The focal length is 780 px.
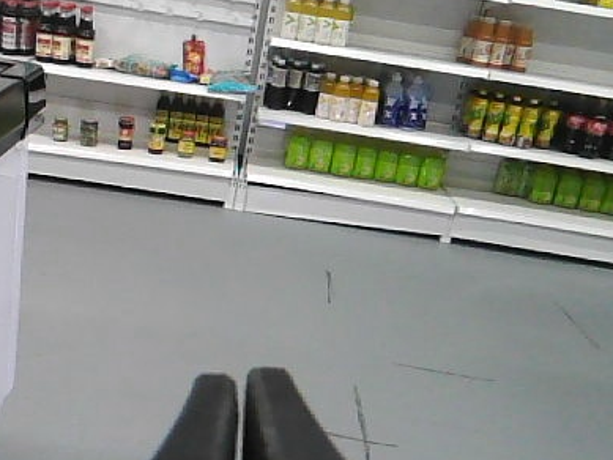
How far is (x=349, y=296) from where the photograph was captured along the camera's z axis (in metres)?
2.660

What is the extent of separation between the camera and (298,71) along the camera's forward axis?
10.933 ft

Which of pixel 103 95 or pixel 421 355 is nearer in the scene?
pixel 421 355

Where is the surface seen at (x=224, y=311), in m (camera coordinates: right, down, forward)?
(-0.252, 0.250, 2.373)

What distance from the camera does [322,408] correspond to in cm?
194.6

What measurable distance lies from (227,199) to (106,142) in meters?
0.620

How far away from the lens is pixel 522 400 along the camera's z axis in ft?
7.228

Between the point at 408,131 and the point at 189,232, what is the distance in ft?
3.497

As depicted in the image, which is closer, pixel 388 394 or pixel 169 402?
pixel 169 402

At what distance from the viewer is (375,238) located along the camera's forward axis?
3.277 m

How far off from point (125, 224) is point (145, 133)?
29.57 inches

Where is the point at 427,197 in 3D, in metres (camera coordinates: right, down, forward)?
(0.526, -0.140, 3.463)

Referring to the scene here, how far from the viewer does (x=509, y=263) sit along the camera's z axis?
3.296 metres

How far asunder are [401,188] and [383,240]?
0.366 m

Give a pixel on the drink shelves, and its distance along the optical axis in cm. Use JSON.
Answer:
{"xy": [465, 183], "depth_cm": 375.3}

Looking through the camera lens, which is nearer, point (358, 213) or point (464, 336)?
point (464, 336)

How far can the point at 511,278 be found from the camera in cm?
313.1

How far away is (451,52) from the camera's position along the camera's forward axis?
3579 mm
